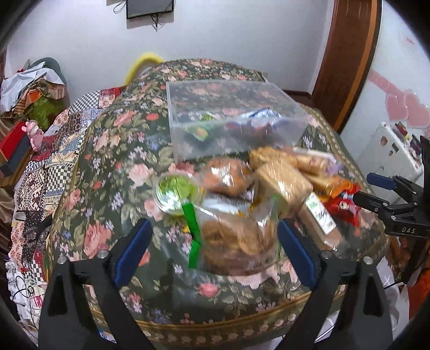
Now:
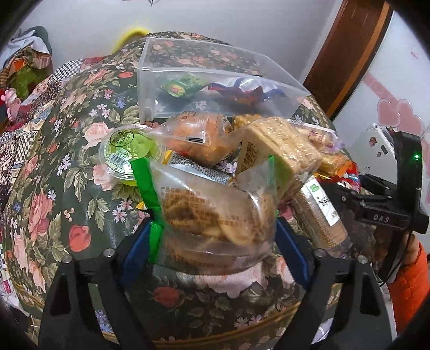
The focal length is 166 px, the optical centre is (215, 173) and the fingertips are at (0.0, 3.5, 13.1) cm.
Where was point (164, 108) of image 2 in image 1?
[192, 149]
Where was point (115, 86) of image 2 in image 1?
[145, 129]
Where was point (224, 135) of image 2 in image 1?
[242, 176]
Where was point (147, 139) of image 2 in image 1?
[187, 182]
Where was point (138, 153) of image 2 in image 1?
[182, 193]
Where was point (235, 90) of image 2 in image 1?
[248, 127]
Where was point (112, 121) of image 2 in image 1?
[150, 162]
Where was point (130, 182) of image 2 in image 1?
[176, 213]
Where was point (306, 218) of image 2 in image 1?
[308, 228]
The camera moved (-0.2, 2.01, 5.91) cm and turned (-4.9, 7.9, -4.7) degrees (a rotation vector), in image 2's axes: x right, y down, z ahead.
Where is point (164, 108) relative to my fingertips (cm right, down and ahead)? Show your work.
In image 1: (192, 149)
Lens distortion: too large to triangulate
Depth ≈ 18.3 cm
Right of the camera ≈ -6.2 cm
Down from the camera ≈ -7.9 cm
Offset = (right, down, depth) - fingertips = (-6.2, -7.9, 18.3) - (0.0, 3.5, 13.1) = (-6.2, -11.4, 5.2) cm
Between the fingers? no
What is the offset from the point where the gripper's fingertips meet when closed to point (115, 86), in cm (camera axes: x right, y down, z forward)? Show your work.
In image 1: (145, 129)
Lens distortion: too large to triangulate
Depth ≈ 20.9 cm
Right of the camera ≈ -16.7 cm
Down from the camera ≈ -14.6 cm
Offset = (right, down, depth) - fingertips = (-16.7, -14.6, 20.9) - (0.0, 3.5, 13.1) = (-16.7, -18.1, 7.8) cm
Between the fingers? no
